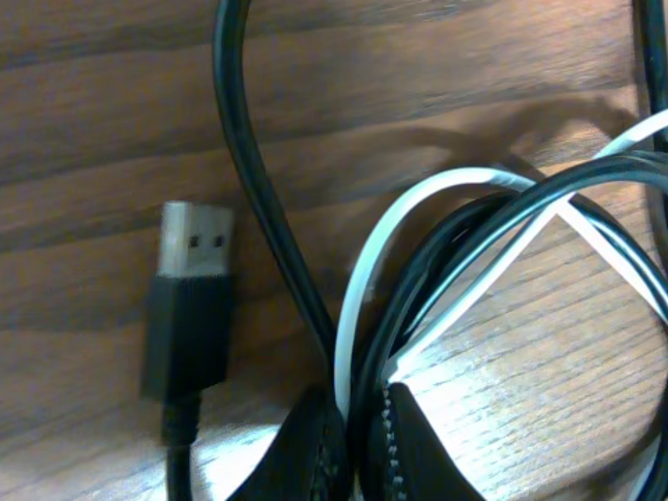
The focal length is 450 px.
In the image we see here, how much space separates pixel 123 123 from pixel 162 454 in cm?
6.5

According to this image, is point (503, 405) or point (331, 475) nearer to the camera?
point (331, 475)

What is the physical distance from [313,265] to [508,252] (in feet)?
0.140

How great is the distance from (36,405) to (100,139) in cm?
5.1

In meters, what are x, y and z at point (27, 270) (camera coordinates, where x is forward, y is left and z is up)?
(0.081, 0.053, -0.004)

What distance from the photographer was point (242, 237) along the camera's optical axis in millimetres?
87

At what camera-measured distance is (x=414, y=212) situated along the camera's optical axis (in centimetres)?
9.3

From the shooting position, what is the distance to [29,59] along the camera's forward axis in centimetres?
7.4

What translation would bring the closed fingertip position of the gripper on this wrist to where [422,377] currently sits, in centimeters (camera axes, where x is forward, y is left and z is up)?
(0.7, -1.6, 0.5)

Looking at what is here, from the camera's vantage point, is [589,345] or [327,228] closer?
[327,228]

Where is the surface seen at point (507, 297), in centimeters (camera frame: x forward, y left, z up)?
(10.2, -4.0, -1.1)

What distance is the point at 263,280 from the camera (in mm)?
90

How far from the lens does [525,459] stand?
114 mm

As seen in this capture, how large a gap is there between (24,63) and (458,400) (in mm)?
107

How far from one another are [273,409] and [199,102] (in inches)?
2.46

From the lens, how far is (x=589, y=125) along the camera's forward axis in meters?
0.096

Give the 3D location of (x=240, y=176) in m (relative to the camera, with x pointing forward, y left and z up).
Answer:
(0.084, 0.017, 0.014)

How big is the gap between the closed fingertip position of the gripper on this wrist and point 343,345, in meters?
0.016

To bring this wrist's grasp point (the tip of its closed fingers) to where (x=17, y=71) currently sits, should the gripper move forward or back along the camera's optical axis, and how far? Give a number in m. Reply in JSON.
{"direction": "back", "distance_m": 0.021}

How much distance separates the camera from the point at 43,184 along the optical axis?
78 mm

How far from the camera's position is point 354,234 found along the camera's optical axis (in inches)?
3.59

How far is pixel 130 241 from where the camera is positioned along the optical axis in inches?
3.27

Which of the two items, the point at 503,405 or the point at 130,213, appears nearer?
the point at 130,213

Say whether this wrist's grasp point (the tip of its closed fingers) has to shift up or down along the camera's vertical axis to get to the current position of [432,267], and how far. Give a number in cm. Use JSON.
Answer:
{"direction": "up", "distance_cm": 3.0}

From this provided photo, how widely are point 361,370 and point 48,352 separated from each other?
5.8 cm
